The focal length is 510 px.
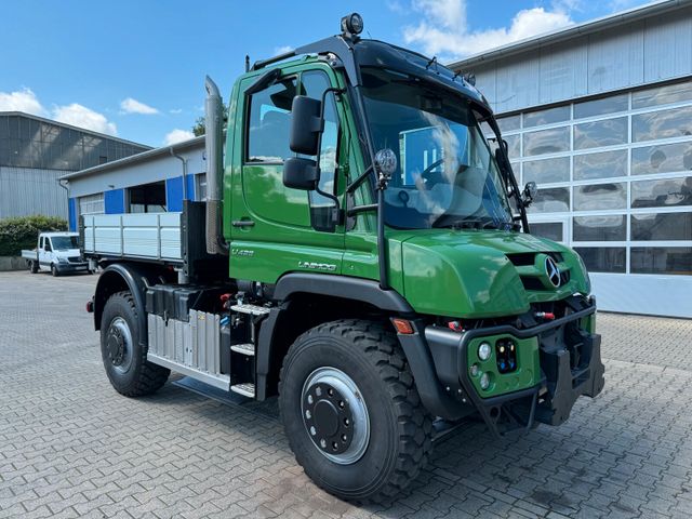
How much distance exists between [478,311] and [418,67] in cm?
185

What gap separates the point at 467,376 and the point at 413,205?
114 centimetres

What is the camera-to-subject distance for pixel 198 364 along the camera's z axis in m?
4.39

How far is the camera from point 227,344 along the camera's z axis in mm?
4059

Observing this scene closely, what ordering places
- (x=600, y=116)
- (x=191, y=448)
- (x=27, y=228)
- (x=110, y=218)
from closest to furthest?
(x=191, y=448)
(x=110, y=218)
(x=600, y=116)
(x=27, y=228)

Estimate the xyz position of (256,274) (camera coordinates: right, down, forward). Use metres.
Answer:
(-0.68, 0.11, 3.87)

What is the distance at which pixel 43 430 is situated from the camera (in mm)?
4520

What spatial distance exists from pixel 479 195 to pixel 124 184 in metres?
24.4

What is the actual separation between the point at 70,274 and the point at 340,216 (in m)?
25.1

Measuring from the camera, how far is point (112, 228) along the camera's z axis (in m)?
5.71

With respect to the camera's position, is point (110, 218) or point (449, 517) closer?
point (449, 517)

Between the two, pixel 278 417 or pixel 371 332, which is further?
pixel 278 417

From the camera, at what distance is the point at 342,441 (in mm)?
3150

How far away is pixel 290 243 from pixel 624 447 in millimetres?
3217

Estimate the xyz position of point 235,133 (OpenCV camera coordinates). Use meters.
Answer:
(-0.89, -1.01, 4.09)

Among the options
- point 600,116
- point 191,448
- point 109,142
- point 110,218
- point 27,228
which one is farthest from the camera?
point 109,142

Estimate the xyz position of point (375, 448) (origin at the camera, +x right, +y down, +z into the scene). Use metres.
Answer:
(0.17, 1.10, 2.97)

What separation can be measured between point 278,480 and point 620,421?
10.8ft

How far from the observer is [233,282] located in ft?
15.8

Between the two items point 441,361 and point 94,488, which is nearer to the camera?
point 441,361

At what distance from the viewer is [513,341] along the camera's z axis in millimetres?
2869

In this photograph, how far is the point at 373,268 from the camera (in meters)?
3.04

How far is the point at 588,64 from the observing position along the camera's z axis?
10.5 metres
